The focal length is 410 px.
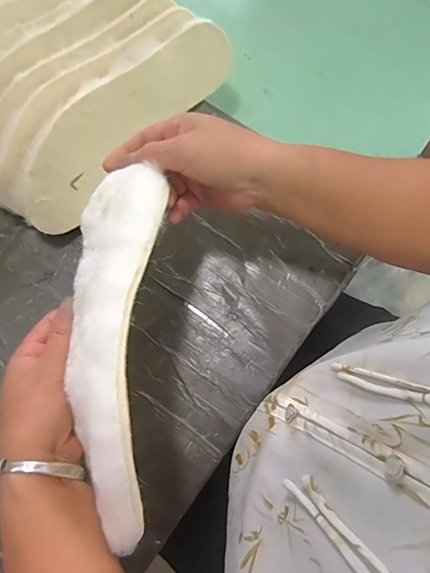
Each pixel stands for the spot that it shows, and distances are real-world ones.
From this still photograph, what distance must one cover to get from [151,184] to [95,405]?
160 mm

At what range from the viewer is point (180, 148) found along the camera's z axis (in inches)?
11.94

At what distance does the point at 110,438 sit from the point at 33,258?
0.887 ft

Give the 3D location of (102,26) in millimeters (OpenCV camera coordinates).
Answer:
(-115, -267, 417)

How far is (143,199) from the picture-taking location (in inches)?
11.62

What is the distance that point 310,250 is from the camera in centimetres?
42.9

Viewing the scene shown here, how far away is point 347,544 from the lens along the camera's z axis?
0.207 metres

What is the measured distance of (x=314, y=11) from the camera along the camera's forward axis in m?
0.600

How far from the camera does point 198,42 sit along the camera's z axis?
432 mm

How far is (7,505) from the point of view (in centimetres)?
25.8

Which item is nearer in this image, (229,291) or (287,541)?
(287,541)

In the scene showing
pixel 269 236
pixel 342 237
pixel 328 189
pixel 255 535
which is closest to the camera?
pixel 255 535

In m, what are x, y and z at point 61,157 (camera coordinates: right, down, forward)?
(-0.150, -0.126, 0.396)

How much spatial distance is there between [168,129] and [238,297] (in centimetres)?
18.0

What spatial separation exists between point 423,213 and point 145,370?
0.945ft

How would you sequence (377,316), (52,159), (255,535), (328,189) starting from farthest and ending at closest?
1. (377,316)
2. (52,159)
3. (328,189)
4. (255,535)

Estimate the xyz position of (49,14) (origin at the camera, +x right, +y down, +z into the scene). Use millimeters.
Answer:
(-173, -285, 426)

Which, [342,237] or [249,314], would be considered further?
[249,314]

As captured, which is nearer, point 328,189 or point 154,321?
point 328,189

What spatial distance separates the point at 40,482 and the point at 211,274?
24.4 cm

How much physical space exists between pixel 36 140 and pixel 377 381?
1.189 feet

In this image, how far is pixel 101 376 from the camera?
0.815ft

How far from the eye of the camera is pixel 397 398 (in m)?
0.239
